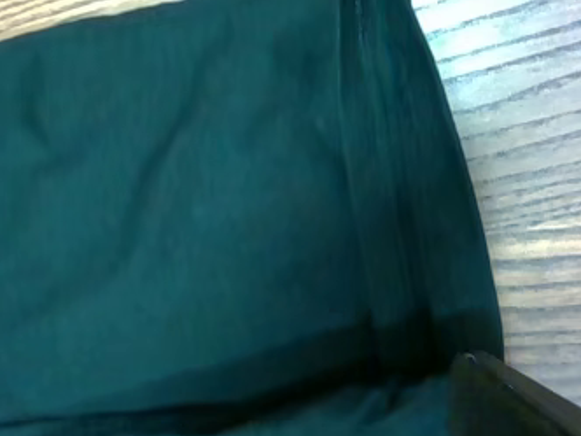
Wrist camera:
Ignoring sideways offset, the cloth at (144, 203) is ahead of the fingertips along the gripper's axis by 14.3cm.
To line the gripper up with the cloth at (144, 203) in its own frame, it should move 3.0cm left and 4.2cm down.
